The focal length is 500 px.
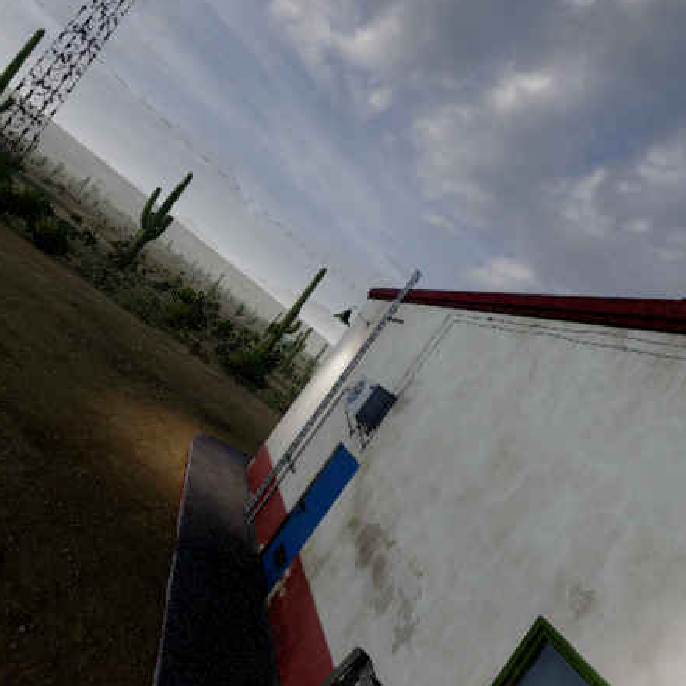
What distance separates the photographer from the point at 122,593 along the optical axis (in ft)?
16.2

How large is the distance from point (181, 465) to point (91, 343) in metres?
4.99

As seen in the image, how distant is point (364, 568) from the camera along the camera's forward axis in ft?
17.1

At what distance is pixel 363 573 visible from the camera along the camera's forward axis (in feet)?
17.0

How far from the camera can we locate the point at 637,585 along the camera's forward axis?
9.55 feet

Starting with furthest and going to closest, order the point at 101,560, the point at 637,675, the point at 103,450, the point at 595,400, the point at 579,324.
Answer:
1. the point at 103,450
2. the point at 101,560
3. the point at 579,324
4. the point at 595,400
5. the point at 637,675

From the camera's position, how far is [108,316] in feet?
55.8

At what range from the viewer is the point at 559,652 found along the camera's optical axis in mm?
3040

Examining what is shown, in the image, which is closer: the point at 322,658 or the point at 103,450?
the point at 322,658

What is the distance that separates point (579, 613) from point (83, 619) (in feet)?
13.2

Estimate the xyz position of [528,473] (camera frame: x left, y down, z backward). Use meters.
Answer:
(-1.55, 1.10, -4.15)

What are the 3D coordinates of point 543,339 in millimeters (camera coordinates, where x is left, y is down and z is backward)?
(-2056, -25, -5111)

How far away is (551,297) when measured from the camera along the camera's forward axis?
5.30 metres

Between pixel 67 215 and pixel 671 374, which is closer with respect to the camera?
pixel 671 374

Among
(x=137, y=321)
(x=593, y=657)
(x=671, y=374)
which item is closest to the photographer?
(x=593, y=657)

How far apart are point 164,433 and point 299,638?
5.86 metres

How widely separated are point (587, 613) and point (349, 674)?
2.31 m

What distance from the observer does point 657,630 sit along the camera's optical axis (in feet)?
8.80

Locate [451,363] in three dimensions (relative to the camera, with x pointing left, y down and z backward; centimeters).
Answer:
(-140, 27, -639)

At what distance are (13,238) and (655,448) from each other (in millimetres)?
23027

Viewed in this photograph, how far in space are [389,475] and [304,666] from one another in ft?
7.13

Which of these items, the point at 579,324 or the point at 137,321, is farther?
the point at 137,321

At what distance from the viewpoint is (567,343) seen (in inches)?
188
